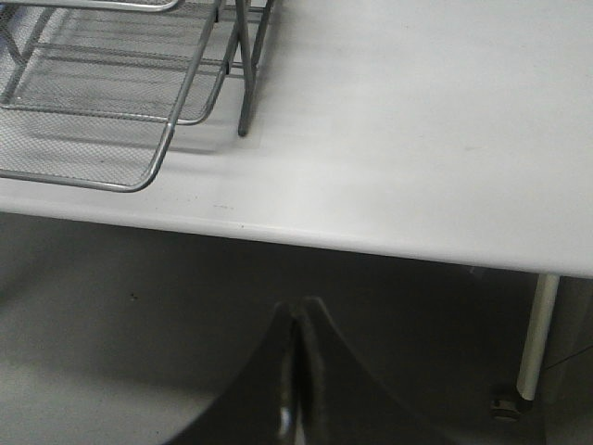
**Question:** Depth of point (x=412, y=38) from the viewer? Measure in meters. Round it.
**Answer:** 0.57 meters

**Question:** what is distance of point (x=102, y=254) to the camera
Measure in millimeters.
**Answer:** 1290 millimeters

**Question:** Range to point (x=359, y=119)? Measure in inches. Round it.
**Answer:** 20 inches

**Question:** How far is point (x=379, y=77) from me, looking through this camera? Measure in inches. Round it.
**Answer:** 21 inches

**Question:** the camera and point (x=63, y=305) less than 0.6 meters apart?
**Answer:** no

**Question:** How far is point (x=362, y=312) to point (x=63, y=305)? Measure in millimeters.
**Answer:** 790 millimeters

